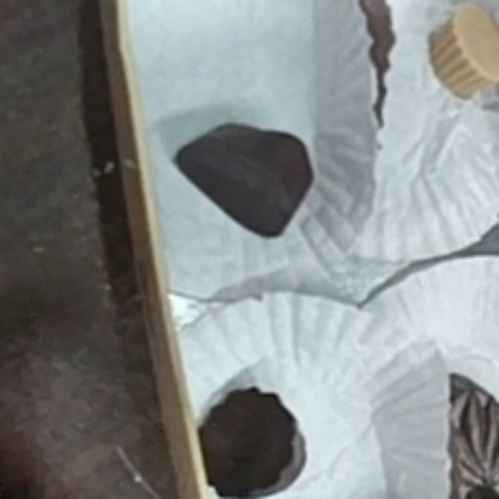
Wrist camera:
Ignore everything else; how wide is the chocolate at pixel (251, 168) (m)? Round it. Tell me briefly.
Side to side, the width of the chocolate at pixel (251, 168) is about 0.03 metres.
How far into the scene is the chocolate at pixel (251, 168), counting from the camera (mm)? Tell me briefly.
The range from the camera to the chocolate at pixel (251, 168) is 182 millimetres.
